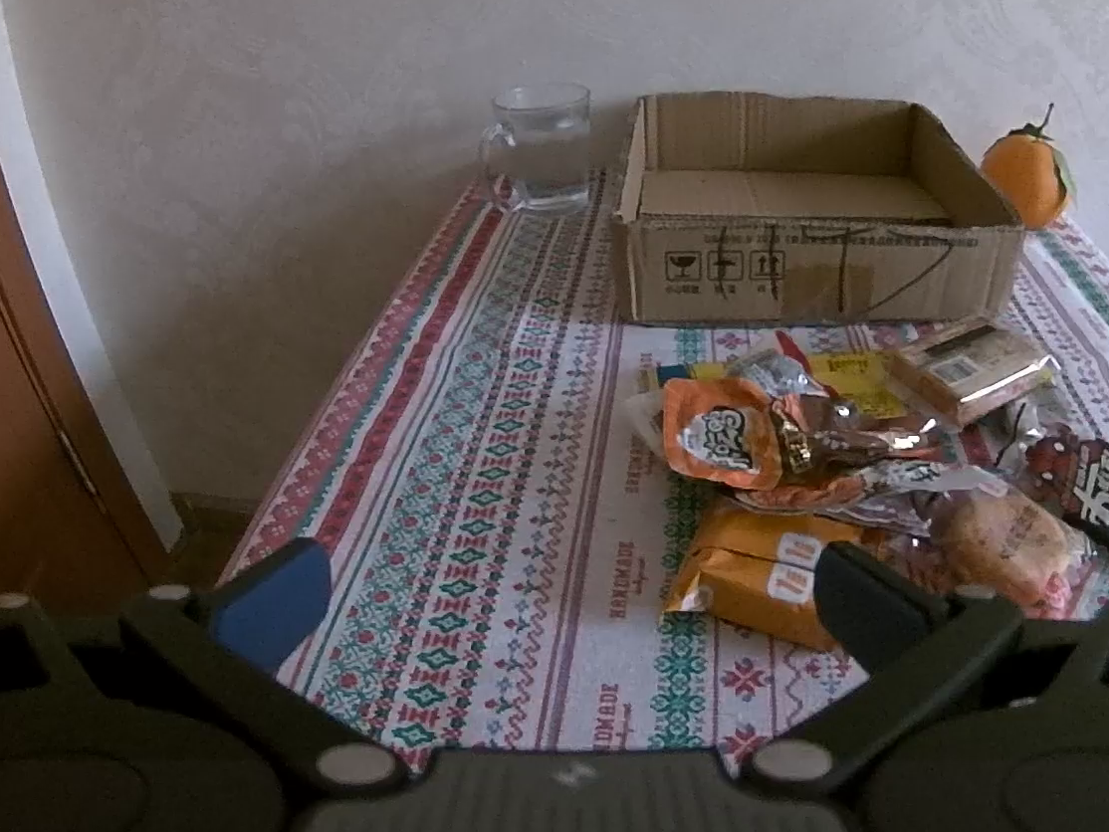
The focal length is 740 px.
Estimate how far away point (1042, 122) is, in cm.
51.4
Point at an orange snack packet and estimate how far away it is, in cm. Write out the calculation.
Position in the image: (718, 426)
Opposite edges: (662, 433), (776, 433)
Span in pixels = 776 - 662 = 114 px
Physical span ~ 5.2 cm
Depth = focal length * physical span / span in pixels = 740 * 5.2 / 114 = 33.8 cm
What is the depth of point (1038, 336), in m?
0.417
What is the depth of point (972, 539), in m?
0.263
